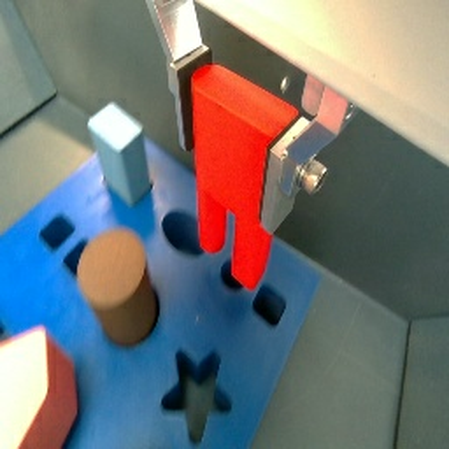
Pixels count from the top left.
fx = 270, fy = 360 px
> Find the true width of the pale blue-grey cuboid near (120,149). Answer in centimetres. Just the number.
4
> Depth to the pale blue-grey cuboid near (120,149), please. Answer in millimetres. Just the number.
210
